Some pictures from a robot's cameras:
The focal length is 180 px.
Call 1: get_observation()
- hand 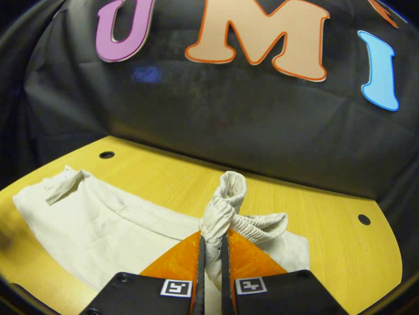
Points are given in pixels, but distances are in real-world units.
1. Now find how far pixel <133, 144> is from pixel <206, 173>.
339 mm.
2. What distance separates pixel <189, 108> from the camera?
509 mm.
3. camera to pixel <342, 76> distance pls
317 mm.
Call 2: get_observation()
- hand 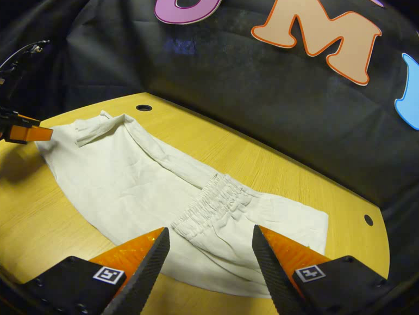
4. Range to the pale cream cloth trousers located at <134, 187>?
260 mm.
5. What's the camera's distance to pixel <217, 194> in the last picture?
243 mm.
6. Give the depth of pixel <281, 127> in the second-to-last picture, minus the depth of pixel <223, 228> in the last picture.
251 mm.
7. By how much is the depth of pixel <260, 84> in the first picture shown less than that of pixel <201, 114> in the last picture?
222 mm.
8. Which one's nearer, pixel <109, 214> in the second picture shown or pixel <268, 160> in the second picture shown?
Pixel <109, 214> in the second picture shown.
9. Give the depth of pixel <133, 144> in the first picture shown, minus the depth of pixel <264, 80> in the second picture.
227 mm.
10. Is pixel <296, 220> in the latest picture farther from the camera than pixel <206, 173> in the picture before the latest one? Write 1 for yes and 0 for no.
0
